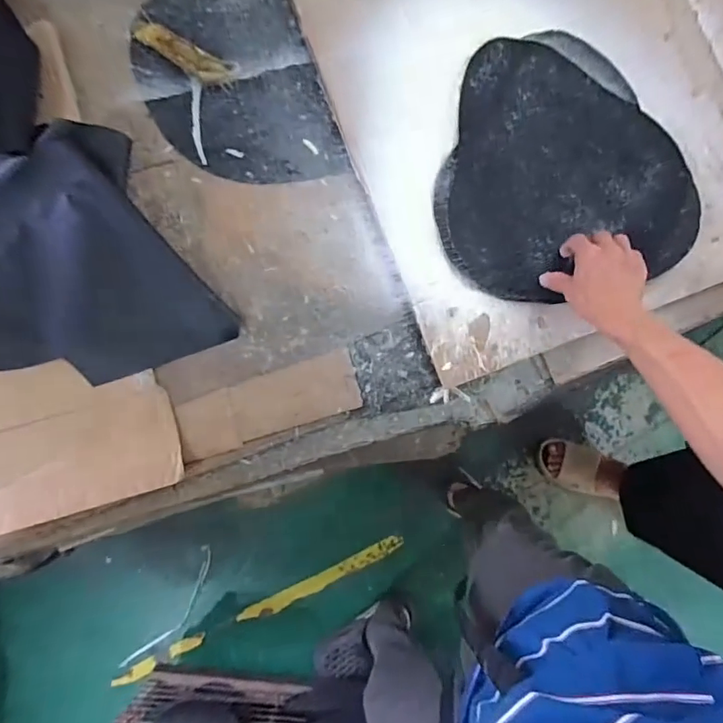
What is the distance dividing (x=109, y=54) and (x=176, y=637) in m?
1.307

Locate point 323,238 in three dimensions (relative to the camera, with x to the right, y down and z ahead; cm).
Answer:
(-4.9, -16.8, 65.4)

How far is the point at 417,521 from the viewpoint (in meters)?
1.345

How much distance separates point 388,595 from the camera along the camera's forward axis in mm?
1307

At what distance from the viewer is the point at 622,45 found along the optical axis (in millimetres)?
700

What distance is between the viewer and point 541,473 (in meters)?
1.339

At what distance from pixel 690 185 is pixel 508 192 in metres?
0.261

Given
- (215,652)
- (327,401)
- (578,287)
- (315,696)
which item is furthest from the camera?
(215,652)

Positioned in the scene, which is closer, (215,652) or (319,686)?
(319,686)

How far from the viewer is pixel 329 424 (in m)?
0.635

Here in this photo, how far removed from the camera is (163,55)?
2.153 feet

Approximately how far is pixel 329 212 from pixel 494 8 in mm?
403

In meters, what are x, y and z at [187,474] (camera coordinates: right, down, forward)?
(-0.215, 0.140, 0.617)

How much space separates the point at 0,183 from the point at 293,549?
1060mm

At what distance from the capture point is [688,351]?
0.439 metres

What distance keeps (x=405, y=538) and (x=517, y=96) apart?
110.5 cm

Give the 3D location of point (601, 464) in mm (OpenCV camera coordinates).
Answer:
(653, 276, 1270)

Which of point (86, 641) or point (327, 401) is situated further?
point (86, 641)

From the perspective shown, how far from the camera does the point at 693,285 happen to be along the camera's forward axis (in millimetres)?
644

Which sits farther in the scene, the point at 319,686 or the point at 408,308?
the point at 319,686

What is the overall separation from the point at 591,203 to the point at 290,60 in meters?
0.472

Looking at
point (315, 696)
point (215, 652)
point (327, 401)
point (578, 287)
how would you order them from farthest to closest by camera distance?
point (215, 652), point (315, 696), point (327, 401), point (578, 287)

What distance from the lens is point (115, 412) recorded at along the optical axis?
609 millimetres
